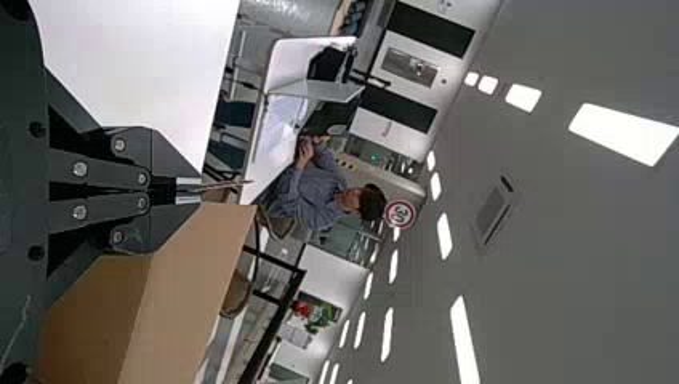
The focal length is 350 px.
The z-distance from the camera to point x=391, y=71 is 993 cm.
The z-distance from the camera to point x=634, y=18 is 300 cm.
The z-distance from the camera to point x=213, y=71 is 48 cm.
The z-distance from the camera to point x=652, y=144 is 218 cm.
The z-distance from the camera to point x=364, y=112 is 1054 cm.
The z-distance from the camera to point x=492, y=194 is 434 cm.
